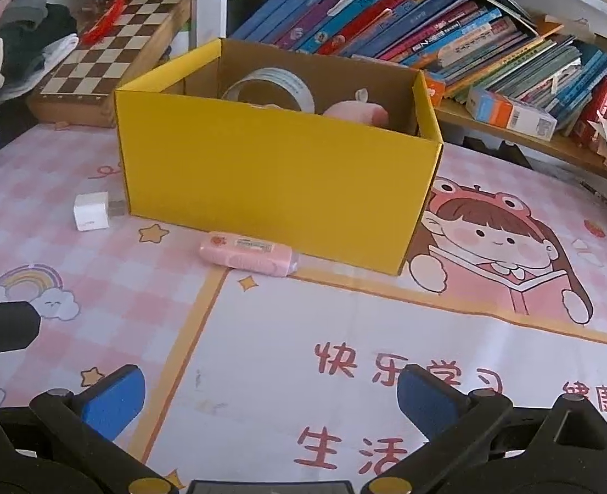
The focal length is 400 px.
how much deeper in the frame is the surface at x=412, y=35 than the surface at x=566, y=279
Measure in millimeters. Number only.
204
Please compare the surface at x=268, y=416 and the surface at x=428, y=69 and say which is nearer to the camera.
surface at x=268, y=416
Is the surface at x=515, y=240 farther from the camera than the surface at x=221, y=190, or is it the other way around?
surface at x=515, y=240
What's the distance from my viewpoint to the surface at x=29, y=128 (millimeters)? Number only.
466
